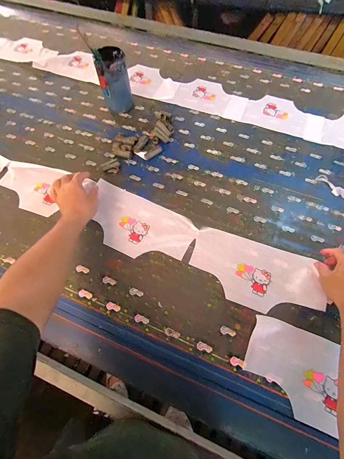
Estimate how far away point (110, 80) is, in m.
0.72
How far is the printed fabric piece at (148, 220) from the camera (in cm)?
63.5
